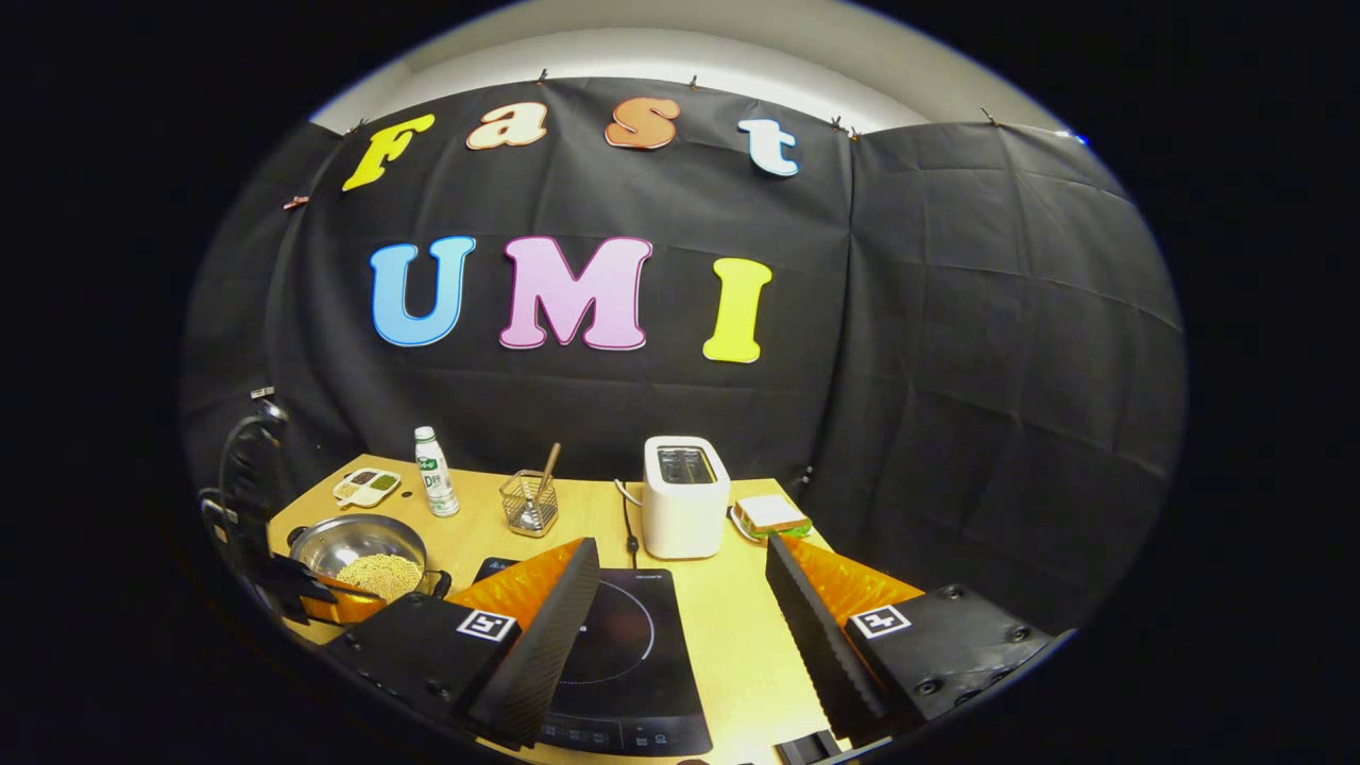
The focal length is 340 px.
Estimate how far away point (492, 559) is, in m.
0.39
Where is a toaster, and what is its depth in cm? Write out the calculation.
Position in the image: (686, 487)
Endpoints: (643, 496), (728, 499)
Size in the image = sqrt((728 - 643)^2 + (499 - 496)^2) = 85 px
Real size ≈ 12.5 cm
Distance = focal length * real size / size in the image = 340 * 12.5 / 85 = 50.0 cm
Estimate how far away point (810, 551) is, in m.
0.12
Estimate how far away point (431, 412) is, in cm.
76.0
